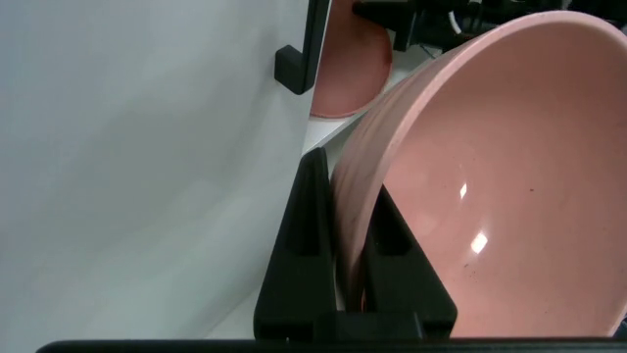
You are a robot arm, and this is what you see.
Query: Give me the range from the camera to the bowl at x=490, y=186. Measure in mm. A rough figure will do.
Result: 160 mm
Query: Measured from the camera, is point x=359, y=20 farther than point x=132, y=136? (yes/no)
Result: yes
